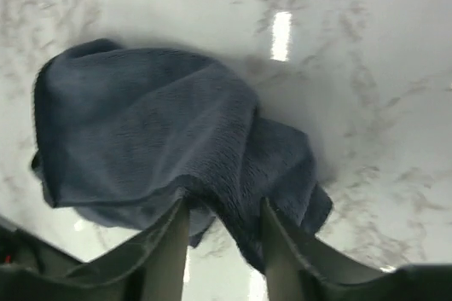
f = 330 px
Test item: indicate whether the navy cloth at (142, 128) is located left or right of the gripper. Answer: Going by the photo, left.
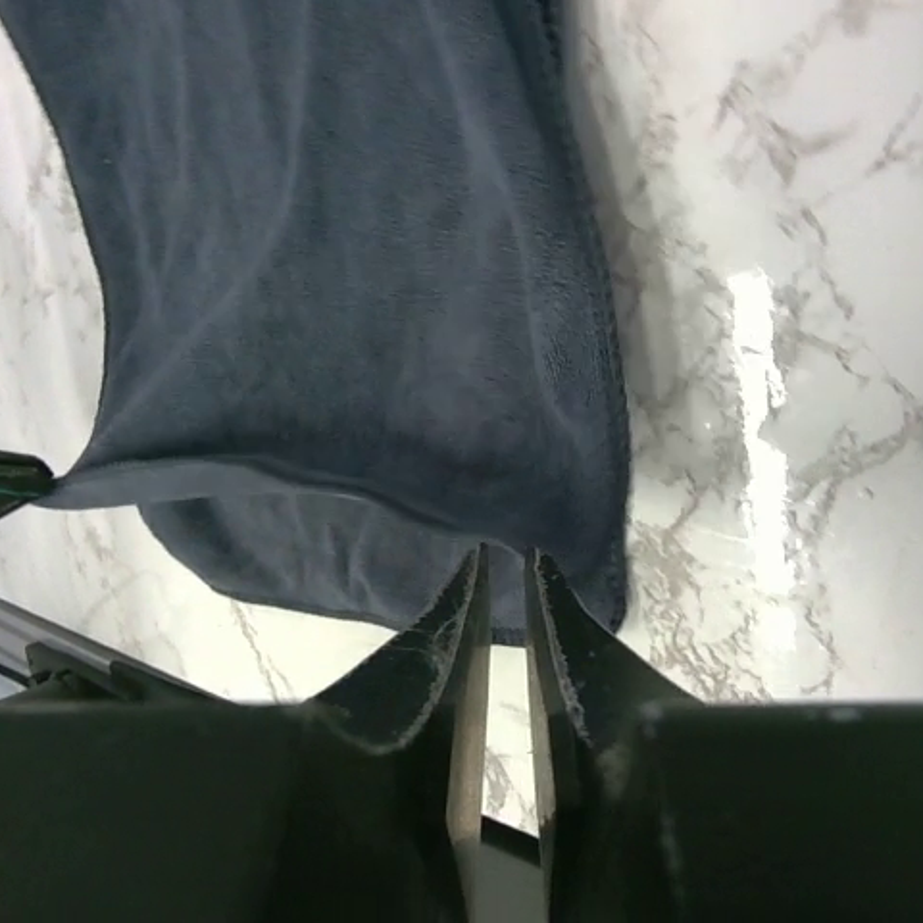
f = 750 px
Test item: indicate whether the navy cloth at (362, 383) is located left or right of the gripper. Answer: Going by the photo, left.
